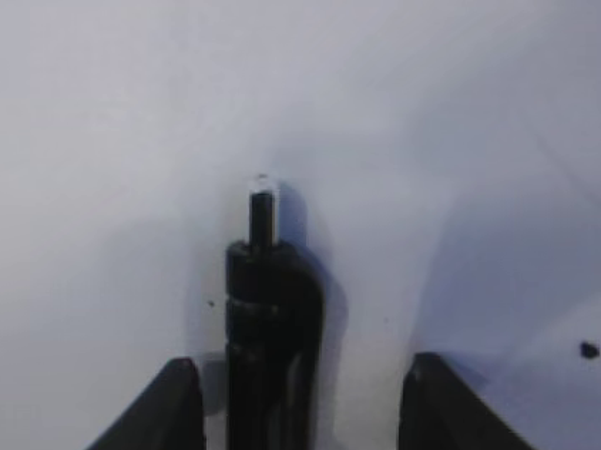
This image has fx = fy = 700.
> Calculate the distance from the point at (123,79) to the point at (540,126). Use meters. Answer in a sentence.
The point at (540,126) lies at a distance from the point at (123,79) of about 0.067 meters.
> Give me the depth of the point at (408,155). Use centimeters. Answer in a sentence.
Relative to the camera, the point at (408,155) sits at a depth of 11.1 centimeters.
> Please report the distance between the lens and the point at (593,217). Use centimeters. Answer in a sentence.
Seen from the camera, the point at (593,217) lies at a depth of 10.9 centimeters.
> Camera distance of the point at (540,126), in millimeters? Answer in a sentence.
Seen from the camera, the point at (540,126) lies at a depth of 107 millimeters.
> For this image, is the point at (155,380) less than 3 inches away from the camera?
No.
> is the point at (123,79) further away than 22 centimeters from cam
No.
